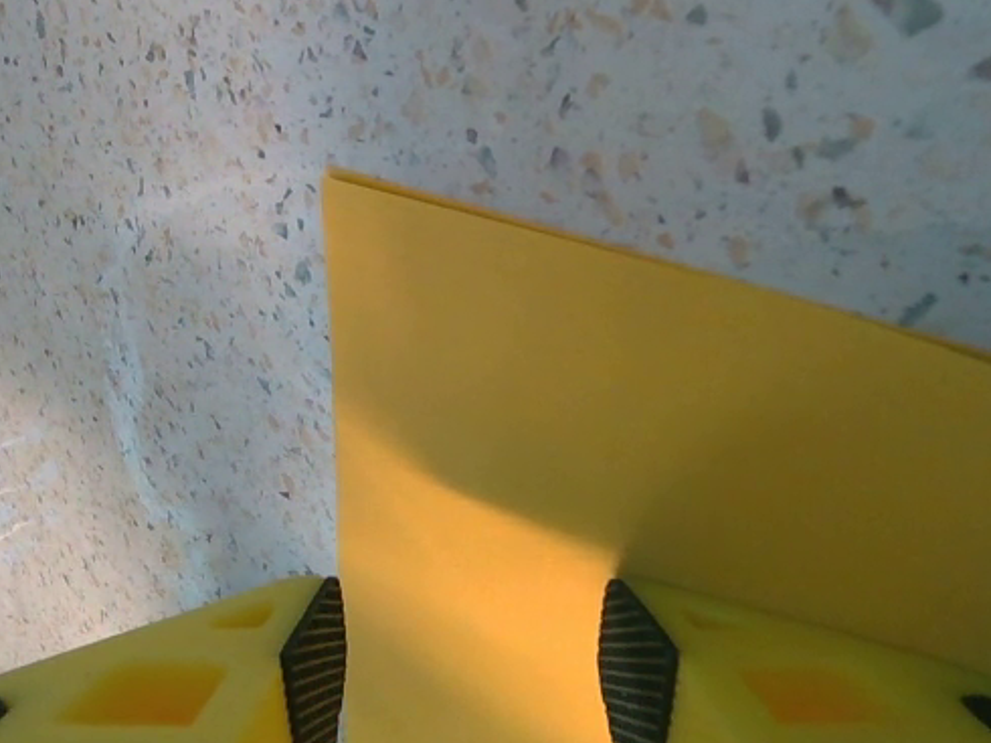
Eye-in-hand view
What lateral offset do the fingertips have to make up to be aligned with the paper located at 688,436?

2 cm right

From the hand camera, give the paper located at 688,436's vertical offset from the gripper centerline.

3 cm up

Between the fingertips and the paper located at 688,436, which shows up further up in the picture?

the paper located at 688,436

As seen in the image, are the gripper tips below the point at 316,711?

no

